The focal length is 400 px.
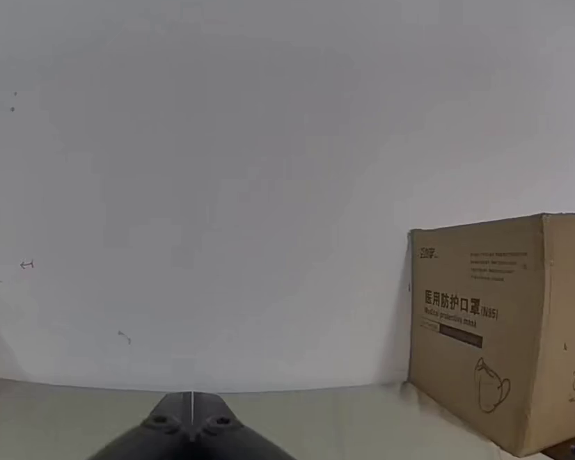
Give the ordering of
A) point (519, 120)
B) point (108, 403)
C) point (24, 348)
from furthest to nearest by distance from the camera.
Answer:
point (519, 120) > point (24, 348) > point (108, 403)

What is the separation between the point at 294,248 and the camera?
1.237m

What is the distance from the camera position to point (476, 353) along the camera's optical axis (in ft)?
2.974

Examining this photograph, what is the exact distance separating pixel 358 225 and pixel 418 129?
40.9 centimetres

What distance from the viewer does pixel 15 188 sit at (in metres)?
1.085

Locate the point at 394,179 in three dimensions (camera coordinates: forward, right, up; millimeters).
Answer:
(1307, 362, 166)

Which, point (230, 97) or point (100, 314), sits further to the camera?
point (230, 97)

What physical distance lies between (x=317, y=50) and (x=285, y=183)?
48.9 centimetres

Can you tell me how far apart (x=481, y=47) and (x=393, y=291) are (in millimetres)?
1031

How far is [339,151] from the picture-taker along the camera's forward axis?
1.280 meters

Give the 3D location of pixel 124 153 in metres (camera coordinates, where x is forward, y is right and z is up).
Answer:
(1.160, -0.507, 0.246)

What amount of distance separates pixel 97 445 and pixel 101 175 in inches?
31.93

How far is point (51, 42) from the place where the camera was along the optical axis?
3.711ft

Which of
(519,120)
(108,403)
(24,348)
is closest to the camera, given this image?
(108,403)

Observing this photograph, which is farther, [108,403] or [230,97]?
[230,97]

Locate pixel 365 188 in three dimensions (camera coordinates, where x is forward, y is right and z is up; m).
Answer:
(1.288, 0.259, 0.132)

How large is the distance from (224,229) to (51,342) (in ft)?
2.218

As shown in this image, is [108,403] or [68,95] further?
[68,95]

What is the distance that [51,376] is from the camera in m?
1.066

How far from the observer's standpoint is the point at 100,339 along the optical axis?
3.637ft

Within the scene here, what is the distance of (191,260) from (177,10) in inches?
34.43

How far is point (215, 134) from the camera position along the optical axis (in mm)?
1214

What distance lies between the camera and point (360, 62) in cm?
131.3
